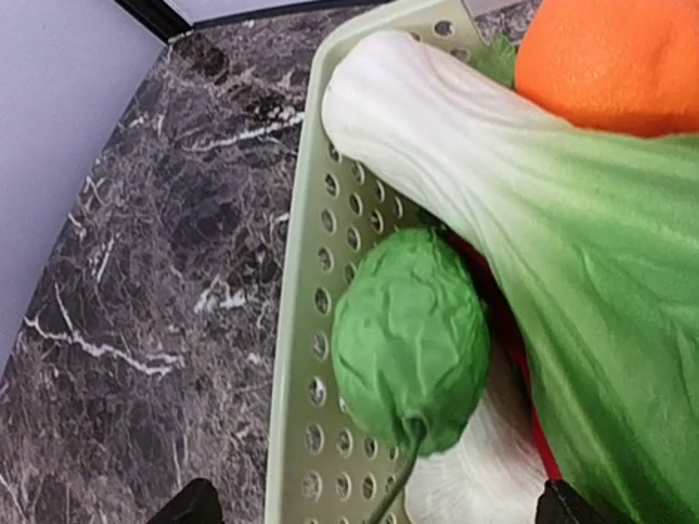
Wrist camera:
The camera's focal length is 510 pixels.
Guess how far the surface at <266, 323> is from the lens. I need it in inches. Digits only. -> 10.7
I'm trying to figure out if the surface at <31, 216> or the surface at <537, 134> is closer to the camera. Which? -> surface at <537, 134>
From where the camera sits, does the surface at <57, 109> lie nearer than the surface at <231, 363>? -> No
